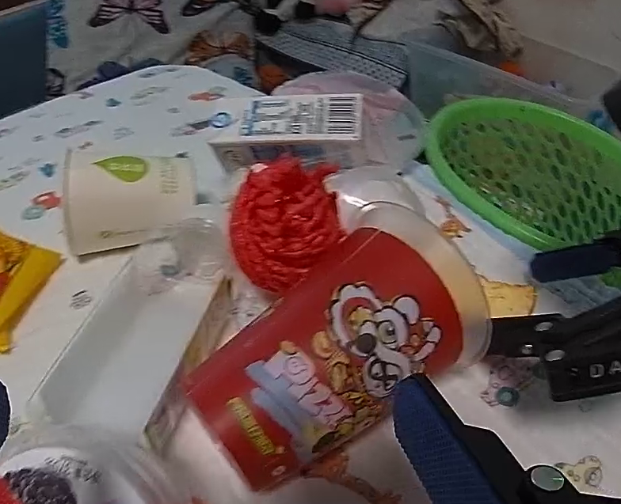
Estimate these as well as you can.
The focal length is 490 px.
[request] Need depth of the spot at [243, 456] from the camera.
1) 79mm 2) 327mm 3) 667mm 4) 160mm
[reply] 4
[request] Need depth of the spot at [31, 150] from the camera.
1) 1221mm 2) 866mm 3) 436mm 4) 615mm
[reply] 3
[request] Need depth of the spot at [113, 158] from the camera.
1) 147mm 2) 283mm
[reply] 2
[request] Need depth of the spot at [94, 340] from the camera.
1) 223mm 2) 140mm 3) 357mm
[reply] 1
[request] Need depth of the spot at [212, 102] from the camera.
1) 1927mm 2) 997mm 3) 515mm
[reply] 3
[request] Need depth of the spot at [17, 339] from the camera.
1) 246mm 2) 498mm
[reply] 1
